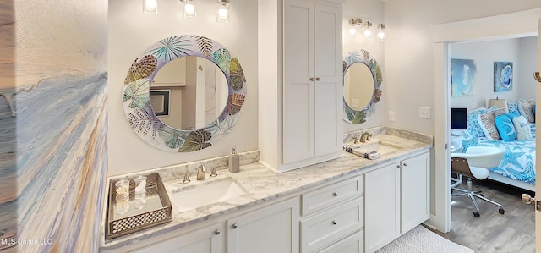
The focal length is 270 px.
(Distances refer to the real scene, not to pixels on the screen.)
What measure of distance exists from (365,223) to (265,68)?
146cm

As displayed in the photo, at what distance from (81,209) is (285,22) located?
5.64ft

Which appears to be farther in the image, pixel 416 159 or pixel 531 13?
pixel 416 159

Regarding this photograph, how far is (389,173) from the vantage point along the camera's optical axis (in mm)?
2352

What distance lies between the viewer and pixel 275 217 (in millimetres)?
1688

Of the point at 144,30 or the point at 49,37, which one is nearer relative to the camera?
the point at 49,37

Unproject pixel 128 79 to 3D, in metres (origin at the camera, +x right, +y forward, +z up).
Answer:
(-0.86, 1.66, 0.29)

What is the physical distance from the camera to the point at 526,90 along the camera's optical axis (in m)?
5.65

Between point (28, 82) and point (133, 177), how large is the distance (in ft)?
5.41

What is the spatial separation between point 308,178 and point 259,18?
1.27 meters

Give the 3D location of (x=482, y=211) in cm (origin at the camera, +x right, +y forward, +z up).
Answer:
(240, 310, -97)

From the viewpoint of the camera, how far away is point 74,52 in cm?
43

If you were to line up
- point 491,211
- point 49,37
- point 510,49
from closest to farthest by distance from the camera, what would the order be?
point 49,37 < point 491,211 < point 510,49

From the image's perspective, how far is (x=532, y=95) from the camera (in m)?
5.53

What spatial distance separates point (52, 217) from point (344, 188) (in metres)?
1.91

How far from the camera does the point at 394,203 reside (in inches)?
95.8

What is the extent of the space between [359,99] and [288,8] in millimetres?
1388

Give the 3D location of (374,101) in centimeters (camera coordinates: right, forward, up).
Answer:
(116, 303, 28)

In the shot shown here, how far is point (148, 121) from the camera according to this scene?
1.75 m

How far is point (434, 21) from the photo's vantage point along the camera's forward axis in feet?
8.66

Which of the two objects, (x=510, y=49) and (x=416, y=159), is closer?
(x=416, y=159)

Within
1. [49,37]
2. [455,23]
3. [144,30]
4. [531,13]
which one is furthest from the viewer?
[455,23]

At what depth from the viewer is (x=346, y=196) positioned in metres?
2.03
